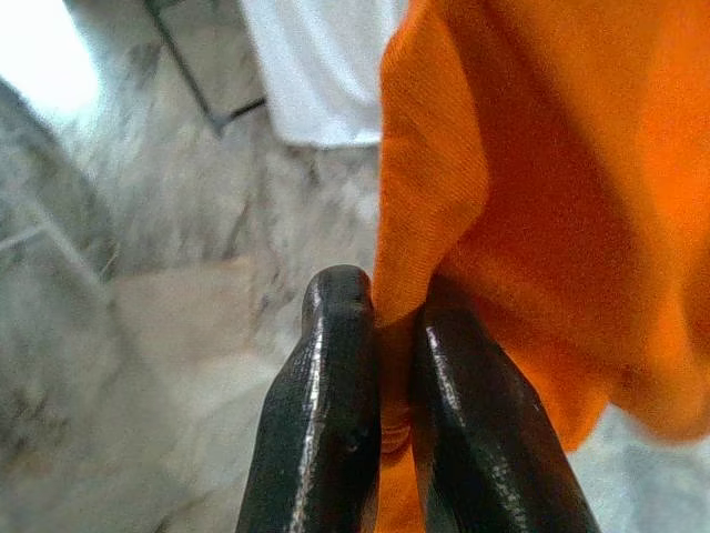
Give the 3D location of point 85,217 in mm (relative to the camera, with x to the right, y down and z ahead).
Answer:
(-651, -116, 1069)

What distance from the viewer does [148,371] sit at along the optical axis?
861mm

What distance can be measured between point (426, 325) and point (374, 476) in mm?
23

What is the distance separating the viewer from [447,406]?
0.200 feet

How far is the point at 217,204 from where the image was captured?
103.3cm

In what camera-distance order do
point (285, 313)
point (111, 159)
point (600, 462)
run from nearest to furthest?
point (600, 462)
point (285, 313)
point (111, 159)

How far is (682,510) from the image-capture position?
63.5cm

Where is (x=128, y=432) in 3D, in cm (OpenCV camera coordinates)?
(-42.5, 30.9, 82.4)

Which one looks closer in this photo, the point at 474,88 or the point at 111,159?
the point at 474,88

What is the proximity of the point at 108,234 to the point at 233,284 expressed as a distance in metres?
0.357

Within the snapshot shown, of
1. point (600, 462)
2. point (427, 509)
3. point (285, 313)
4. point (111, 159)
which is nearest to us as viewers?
point (427, 509)

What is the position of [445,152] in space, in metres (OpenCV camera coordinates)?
(0.013, -0.017, 0.067)

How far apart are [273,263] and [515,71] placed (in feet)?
2.915

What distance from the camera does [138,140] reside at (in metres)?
1.185

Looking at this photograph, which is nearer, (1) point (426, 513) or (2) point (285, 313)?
(1) point (426, 513)

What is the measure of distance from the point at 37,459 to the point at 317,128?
0.834 metres

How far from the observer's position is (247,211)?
1.011 meters

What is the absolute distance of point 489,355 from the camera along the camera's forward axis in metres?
0.065

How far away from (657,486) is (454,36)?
2.652 ft

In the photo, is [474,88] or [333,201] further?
[333,201]

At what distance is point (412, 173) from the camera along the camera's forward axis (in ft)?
0.220

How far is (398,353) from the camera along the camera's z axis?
0.252 feet

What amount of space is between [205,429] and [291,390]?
33.03 inches
